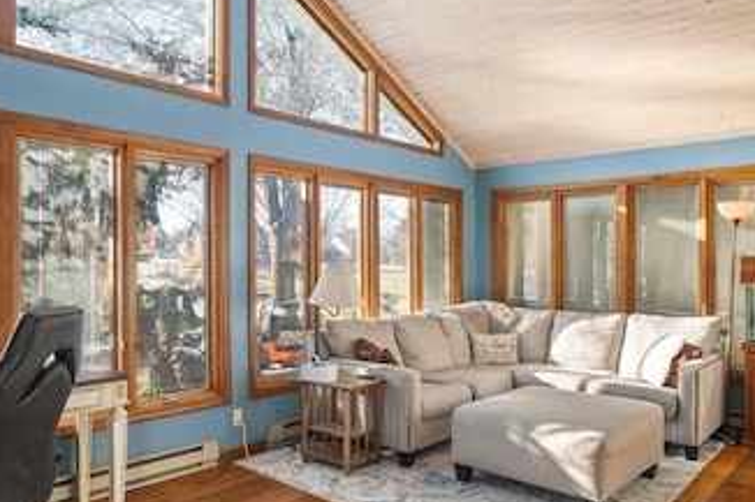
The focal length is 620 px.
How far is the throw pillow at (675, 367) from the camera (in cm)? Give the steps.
Endpoints: (697, 345), (664, 386)
Real span ≈ 38.1 cm
Span in pixels = sqrt((697 - 664)^2 + (386 - 345)^2) = 53 px
Distance from the camera = focal length * real span / span in pixels = 620 * 38.1 / 53 = 445.7 cm
